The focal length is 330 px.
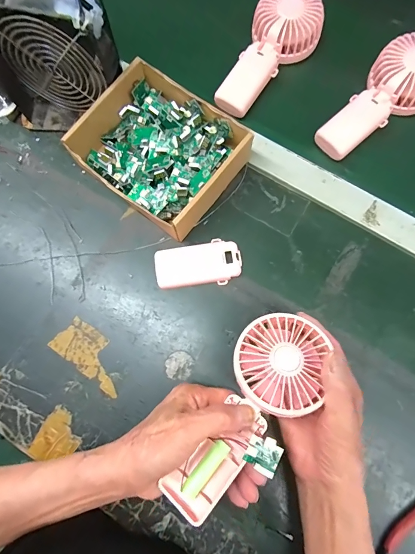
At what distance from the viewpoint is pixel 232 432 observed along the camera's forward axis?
10.28 inches

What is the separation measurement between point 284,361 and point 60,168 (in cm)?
34.3

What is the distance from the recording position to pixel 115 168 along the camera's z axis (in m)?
0.393

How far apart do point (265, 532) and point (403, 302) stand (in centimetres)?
27.6

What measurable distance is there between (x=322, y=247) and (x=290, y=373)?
164 millimetres

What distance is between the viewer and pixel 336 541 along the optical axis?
0.267m

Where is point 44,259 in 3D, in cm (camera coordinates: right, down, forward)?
(-18.9, -2.0, 38.3)

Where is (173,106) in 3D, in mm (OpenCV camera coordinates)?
(-40, -202, 394)

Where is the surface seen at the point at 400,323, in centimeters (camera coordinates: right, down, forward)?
(21.2, 5.1, 36.2)

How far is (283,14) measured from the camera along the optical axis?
1.319 ft

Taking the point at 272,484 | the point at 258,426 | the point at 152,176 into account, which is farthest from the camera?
the point at 152,176

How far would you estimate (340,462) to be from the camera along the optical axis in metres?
0.270

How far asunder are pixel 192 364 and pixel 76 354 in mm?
127

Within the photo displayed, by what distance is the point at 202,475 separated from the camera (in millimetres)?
269

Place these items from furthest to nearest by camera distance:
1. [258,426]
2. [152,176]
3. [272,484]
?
[152,176] → [272,484] → [258,426]

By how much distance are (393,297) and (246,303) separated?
0.537 feet

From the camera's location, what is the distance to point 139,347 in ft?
1.189

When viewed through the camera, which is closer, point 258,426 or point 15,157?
point 258,426

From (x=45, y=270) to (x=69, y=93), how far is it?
0.209m

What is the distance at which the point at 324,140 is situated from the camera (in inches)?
15.83

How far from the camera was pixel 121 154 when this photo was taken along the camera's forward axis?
0.388m

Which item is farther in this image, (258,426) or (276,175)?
(276,175)

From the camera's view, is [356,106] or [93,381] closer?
[93,381]
